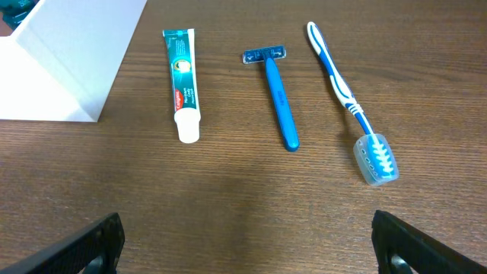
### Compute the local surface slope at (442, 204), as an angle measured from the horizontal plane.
0°.

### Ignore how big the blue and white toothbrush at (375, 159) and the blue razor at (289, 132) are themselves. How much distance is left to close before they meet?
0.03 m.

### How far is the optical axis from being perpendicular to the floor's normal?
61°.

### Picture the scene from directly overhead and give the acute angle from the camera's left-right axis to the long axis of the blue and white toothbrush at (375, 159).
81°.

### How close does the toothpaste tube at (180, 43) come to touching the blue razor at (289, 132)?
0.05 m.

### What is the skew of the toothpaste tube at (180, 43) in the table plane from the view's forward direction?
5°.

